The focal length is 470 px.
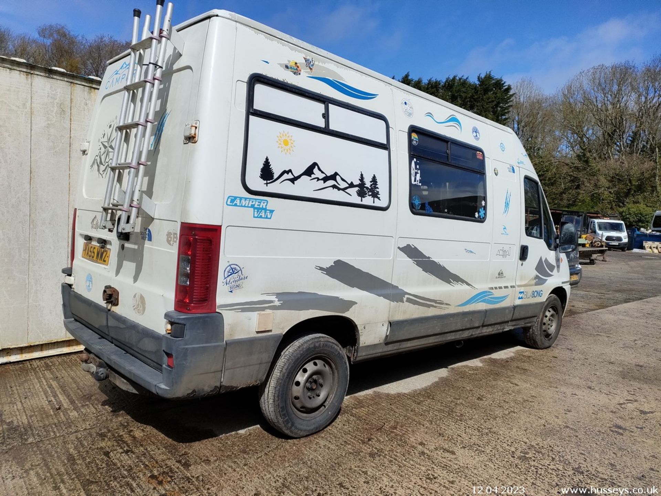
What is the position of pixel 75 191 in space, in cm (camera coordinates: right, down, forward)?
(-271, -60, 503)

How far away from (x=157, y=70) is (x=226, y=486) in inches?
108

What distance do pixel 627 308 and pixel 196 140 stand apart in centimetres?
1076

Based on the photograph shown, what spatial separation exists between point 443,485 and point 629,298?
1118 centimetres

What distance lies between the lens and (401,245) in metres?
4.22

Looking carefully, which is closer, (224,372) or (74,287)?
(224,372)

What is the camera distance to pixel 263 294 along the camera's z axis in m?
3.26

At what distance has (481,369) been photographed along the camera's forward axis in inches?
224

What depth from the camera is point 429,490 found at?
10.0 feet

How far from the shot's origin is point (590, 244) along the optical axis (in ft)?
85.2

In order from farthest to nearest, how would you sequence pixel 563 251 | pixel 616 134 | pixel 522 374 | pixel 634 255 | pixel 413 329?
1. pixel 616 134
2. pixel 634 255
3. pixel 563 251
4. pixel 522 374
5. pixel 413 329

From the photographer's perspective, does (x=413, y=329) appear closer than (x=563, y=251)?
Yes

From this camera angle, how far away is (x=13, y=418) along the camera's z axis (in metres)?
3.71

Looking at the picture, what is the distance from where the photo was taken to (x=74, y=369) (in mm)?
4824

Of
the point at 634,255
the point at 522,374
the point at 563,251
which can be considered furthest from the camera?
the point at 634,255

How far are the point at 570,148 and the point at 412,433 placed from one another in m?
41.9

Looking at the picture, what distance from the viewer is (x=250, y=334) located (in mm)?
3182

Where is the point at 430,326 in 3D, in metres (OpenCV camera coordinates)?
(0.98, 0.77, 4.63)

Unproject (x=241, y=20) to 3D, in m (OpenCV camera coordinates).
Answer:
(-0.60, -1.54, 3.19)

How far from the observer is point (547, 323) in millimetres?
6742

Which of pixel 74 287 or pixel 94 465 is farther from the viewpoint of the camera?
pixel 74 287

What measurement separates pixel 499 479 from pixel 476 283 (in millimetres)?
2321

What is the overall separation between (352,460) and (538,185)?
459cm
